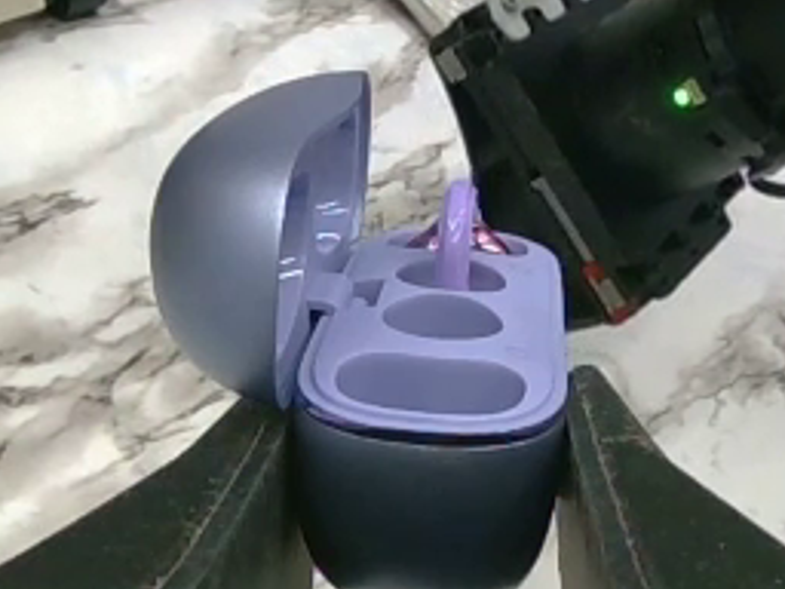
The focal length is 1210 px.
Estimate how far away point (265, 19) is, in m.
0.551
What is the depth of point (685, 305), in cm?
48.4
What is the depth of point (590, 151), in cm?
33.5
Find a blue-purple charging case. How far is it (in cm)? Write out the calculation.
Location: (424, 391)
Edges: (240, 102), (533, 566)
Span in the image = √((533 − 240)² + (566 − 102)²) = 549 px
True span ≈ 5.6 cm
Depth = focal length × true span / span in the image = 1210 × 5.6 / 549 = 12.3 cm
